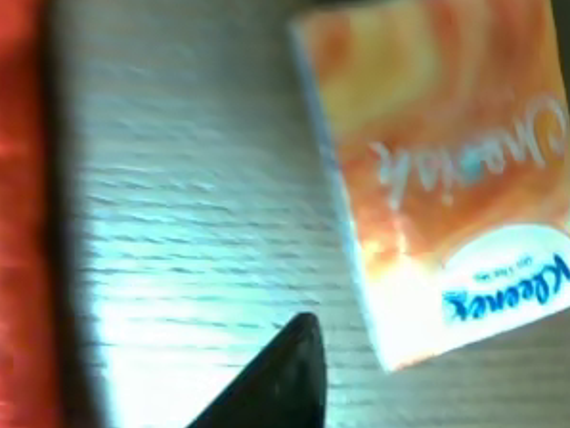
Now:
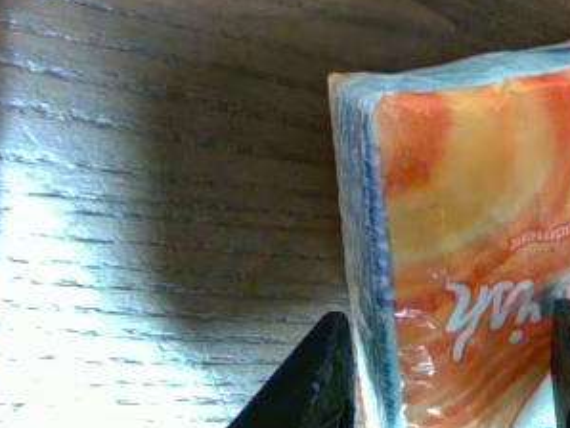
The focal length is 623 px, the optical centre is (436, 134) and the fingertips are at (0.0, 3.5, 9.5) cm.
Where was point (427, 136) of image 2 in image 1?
[337, 43]
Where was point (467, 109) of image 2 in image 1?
[364, 21]
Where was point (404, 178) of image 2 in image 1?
[325, 74]
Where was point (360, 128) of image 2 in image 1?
[297, 42]
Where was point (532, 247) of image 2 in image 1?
[440, 121]
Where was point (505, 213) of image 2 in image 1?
[408, 96]
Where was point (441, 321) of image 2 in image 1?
[374, 176]
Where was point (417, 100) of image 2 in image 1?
[327, 17]
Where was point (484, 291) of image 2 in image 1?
[405, 154]
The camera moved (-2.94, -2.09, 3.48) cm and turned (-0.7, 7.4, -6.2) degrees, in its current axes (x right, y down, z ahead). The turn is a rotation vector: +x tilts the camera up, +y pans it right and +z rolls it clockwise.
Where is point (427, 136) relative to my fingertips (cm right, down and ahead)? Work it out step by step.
In image 1: (337, 43)
Lens distortion: small
Without the rotation = (337, 43) rotated by (0.7, -7.4, 6.2) degrees = (263, 18)
Disparity in x = 263 - 427 = -164 px
Pixels from centre = 263 - 436 = -173 px
Depth = (focal length × move right - pixels from centre × move ahead) / disparity = (623 × (-2.94) - (-173) × 3.48) / (-164) = (-1831.62 - (-602.04)) / (-164) = -1229.58 / (-164) = 7.5 cm
Right of the camera = (x - centre x) × depth / focal length = (427 - 436) × 7.5 / 623 = -0.1 cm
Down from the camera = (y - centre y) × depth / focal length = (136 - 134) × 7.5 / 623 = 0.0 cm
Offset = (right, down, depth) - fingertips = (-0.1, 0.0, 7.5) - (0.0, 3.5, 9.5) = (-0.1, -3.5, -2.0) cm
Between the fingers? no
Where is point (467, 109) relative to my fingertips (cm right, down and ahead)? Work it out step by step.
In image 1: (364, 21)
Lens distortion: small
Without the rotation = (364, 21) rotated by (0.7, -7.4, 6.2) degrees = (294, -1)
Disparity in x = 294 - 467 = -173 px
Pixels from centre = 294 - 436 = -142 px
Depth = (focal length × move right - pixels from centre × move ahead) / disparity = (623 × (-2.94) - (-142) × 3.48) / (-173) = (-1831.62 - (-494.16)) / (-173) = -1337.46 / (-173) = 7.7 cm
Right of the camera = (x - centre x) × depth / focal length = (467 - 436) × 7.7 / 623 = 0.4 cm
Down from the camera = (y - centre y) × depth / focal length = (109 - 134) × 7.7 / 623 = -0.3 cm
Offset = (right, down, depth) - fingertips = (0.4, -0.3, 7.7) - (0.0, 3.5, 9.5) = (0.4, -3.8, -1.8) cm
Between the fingers? no
